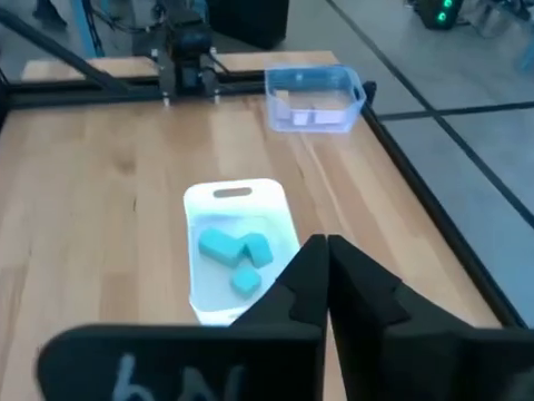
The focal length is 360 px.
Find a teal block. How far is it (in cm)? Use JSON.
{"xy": [257, 250], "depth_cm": 52.8}
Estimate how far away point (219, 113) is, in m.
0.773
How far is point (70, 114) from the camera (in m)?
0.719
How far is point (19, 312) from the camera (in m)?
0.453
